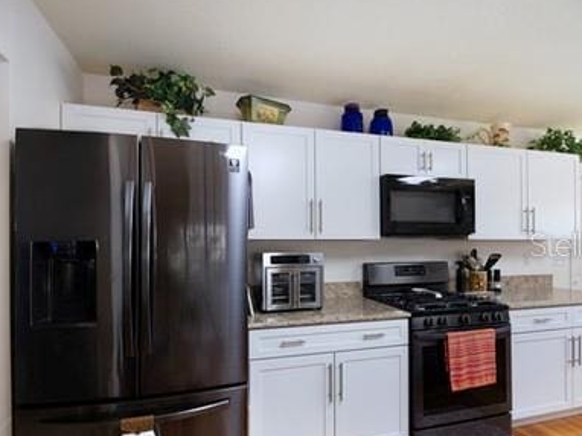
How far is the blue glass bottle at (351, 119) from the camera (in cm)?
261.7
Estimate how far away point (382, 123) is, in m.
2.656
